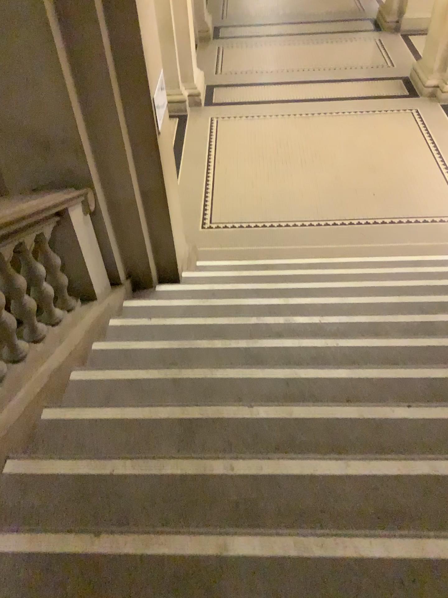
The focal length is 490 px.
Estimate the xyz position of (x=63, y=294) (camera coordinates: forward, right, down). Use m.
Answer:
(2.79, -0.90, 0.01)

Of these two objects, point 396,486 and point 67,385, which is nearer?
point 396,486

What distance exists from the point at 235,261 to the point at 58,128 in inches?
83.2

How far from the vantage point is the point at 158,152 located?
335cm

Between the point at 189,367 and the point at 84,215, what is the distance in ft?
3.64

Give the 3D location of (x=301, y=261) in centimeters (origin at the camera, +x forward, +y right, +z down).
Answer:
(442, 70, -28)

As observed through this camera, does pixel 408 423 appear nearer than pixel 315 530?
No

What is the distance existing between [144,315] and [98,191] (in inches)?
33.0

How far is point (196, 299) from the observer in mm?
3529

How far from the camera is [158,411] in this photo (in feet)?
7.02

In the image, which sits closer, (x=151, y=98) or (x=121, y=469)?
(x=121, y=469)

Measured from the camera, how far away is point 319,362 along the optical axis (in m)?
2.55

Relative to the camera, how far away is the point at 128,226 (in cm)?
338

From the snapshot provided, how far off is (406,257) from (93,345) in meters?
2.98

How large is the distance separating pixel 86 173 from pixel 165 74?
950mm

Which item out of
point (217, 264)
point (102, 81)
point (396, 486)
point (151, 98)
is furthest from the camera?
point (217, 264)

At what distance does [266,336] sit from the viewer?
2906mm

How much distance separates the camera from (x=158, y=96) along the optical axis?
10.7ft

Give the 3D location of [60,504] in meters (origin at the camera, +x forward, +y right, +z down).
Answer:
(1.67, -0.55, 0.72)

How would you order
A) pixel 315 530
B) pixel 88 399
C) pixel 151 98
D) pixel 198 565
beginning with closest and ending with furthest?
pixel 198 565 → pixel 315 530 → pixel 88 399 → pixel 151 98

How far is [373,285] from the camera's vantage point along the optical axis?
3.75 m

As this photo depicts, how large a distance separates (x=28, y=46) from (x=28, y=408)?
5.63 feet

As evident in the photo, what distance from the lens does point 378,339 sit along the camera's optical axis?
9.12 feet
